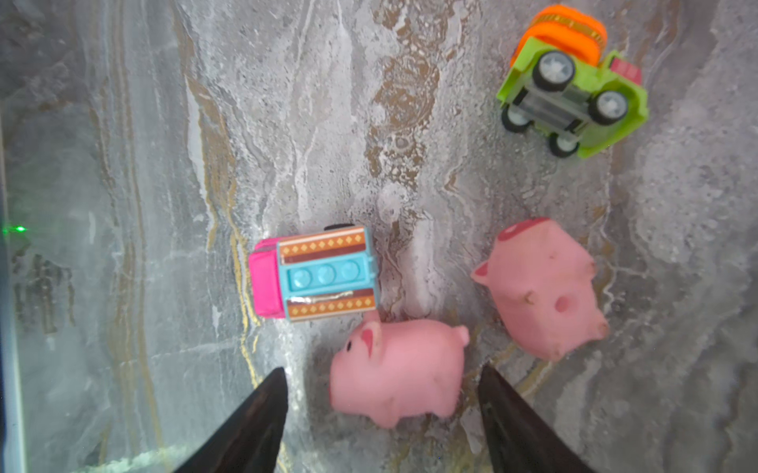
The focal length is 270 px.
Homework: in the wrist camera image, how far above or below the gripper axis is the toy pig at pixel (396,375), in millimetres? -> 16 up
